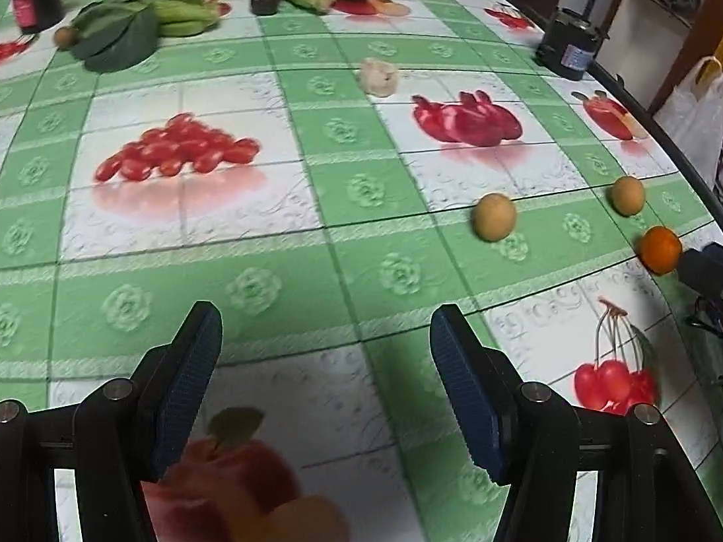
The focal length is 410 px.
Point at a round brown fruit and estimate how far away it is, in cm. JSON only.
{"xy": [496, 213], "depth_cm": 19.4}
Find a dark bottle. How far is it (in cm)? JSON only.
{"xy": [37, 7], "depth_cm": 30.5}
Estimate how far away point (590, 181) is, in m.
0.249
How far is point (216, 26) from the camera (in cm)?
33.0
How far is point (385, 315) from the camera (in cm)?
17.3
